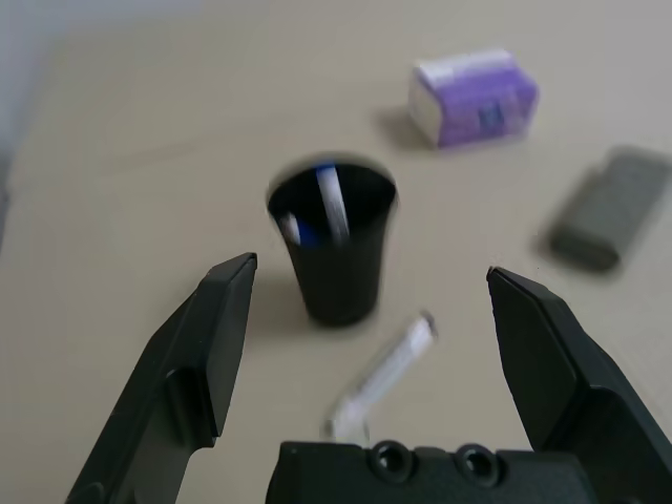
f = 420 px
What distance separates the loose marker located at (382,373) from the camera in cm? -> 31.7 centimeters.
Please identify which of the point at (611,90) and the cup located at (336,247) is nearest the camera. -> The cup located at (336,247).
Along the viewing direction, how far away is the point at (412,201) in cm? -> 44.5 centimeters.
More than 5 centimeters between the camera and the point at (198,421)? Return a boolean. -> True
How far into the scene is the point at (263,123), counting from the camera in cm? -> 57.6 centimeters.
